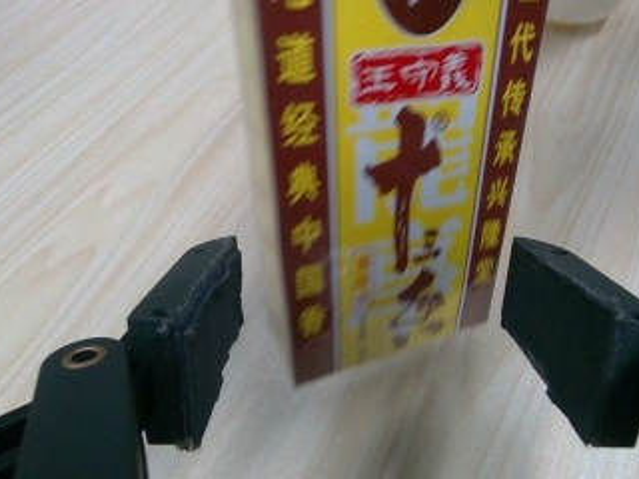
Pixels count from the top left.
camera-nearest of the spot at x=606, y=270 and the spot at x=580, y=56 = the spot at x=606, y=270
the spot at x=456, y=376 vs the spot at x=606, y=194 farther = the spot at x=606, y=194
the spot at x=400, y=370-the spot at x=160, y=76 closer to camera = the spot at x=400, y=370
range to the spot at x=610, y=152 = 0.182 m
